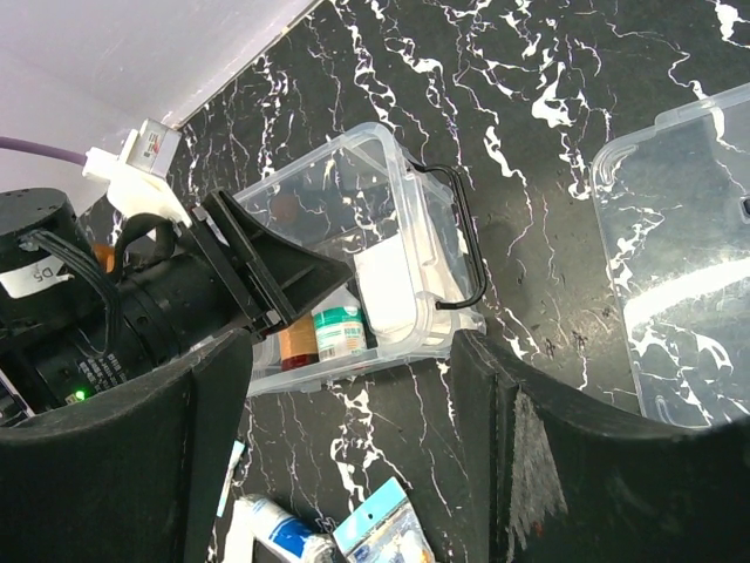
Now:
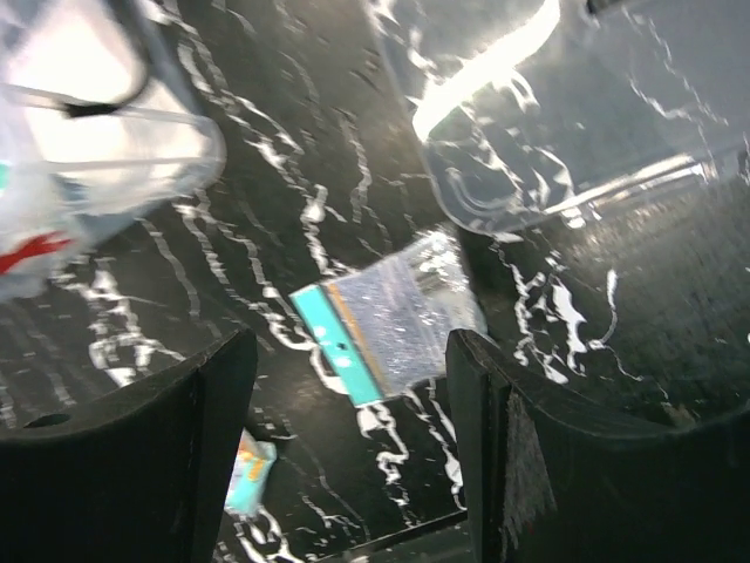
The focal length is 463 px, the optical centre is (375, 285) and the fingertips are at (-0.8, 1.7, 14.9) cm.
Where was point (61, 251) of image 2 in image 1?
[343, 369]
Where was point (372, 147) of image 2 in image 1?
[593, 361]
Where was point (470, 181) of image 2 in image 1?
[670, 407]
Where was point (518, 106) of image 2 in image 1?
[716, 365]
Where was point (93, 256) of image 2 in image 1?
[361, 378]
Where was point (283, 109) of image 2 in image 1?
[534, 322]
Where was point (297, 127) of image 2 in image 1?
[541, 336]
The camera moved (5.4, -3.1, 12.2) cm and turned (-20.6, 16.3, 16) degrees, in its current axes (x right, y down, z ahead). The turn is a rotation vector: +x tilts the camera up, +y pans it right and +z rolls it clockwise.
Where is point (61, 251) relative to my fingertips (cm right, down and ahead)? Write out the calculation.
Same point in image 1: (343, 369)
Lens distortion: small
With the camera's turn undone = (343, 369) rotated by (20.6, -16.3, -16) degrees = (207, 227)
Shift in x = 207 - 61 = 146 px
Pixels from centre = 207 - 375 = -168 px
Depth = (focal length · move right - pixels from centre · move ahead) / shift = (463 · 5.4 - (-168) · 12.2) / 146 = (2500.2 - (-2049.6)) / 146 = 4549.8 / 146 = 31.2 cm
Right of the camera ≈ -21.5 cm
Down from the camera ≈ -2.3 cm
From the fingertips = (right, down, depth) - fingertips = (-21.5, -2.3, 31.2) - (-0.8, 1.7, 14.9) = (-20.7, -4.0, 16.3) cm
Between the fingers? no
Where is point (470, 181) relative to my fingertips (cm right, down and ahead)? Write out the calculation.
Same point in image 1: (670, 407)
Lens distortion: small, but there's too little parallax to triangulate reliably
Depth ≈ 22.5 cm
Right of the camera = (x - centre x) · depth / focal length = (470 - 375) · 22.5 / 463 = 4.6 cm
Down from the camera = (y - centre y) · depth / focal length = (181 - 285) · 22.5 / 463 = -5.1 cm
From the fingertips = (right, down, depth) - fingertips = (4.6, -5.1, 22.5) - (-0.8, 1.7, 14.9) = (5.4, -6.8, 7.6) cm
Between the fingers? no
